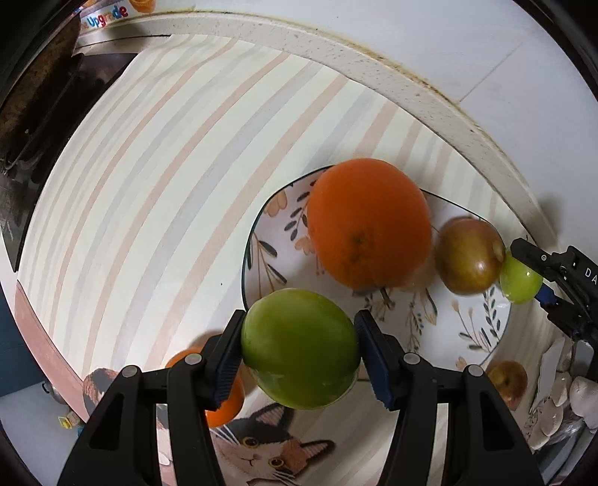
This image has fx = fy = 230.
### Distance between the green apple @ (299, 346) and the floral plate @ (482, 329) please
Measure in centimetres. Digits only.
22.1

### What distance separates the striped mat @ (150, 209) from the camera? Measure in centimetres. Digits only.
17.0

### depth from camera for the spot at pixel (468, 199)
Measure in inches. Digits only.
7.9

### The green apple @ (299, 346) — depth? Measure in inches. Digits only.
3.2

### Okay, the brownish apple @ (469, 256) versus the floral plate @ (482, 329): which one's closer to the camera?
brownish apple

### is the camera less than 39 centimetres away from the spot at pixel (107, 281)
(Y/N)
Y.

